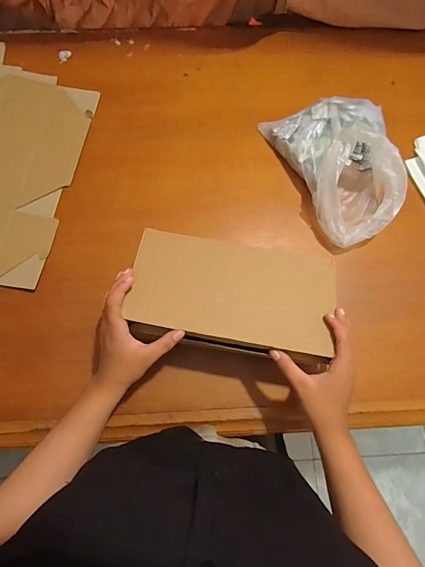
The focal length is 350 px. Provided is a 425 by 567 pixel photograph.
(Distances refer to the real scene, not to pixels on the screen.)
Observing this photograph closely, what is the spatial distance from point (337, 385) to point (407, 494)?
1092 mm

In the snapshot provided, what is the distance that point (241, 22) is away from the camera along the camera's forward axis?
2.357 ft

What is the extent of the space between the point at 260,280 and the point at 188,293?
0.327 ft

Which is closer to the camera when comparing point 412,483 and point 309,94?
point 309,94

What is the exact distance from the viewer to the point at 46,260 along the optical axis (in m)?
0.564

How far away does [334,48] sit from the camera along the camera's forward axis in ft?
2.348

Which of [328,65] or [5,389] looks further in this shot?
[328,65]

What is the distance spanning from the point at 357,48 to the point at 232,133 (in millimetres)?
348

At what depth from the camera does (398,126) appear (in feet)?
2.167

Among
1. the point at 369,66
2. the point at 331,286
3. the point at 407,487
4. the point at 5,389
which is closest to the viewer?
the point at 331,286

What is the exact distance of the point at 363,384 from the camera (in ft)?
1.756

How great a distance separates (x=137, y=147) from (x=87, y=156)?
3.62 inches

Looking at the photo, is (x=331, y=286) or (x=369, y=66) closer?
(x=331, y=286)

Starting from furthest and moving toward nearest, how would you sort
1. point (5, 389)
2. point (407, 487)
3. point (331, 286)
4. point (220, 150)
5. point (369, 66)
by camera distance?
point (407, 487)
point (369, 66)
point (220, 150)
point (5, 389)
point (331, 286)

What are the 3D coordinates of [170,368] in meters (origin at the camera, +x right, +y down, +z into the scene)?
(-0.065, 0.130, 0.532)

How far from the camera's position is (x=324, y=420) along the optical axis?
406mm

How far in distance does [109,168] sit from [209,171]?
0.180 m

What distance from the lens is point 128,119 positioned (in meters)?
0.638

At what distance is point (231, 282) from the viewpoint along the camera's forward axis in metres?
0.463

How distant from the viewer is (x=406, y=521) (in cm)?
116.7

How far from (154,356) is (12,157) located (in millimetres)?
458

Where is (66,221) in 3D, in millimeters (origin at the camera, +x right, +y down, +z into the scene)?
(-252, -108, 585)

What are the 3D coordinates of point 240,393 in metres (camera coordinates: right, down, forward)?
(0.042, 0.164, 0.527)
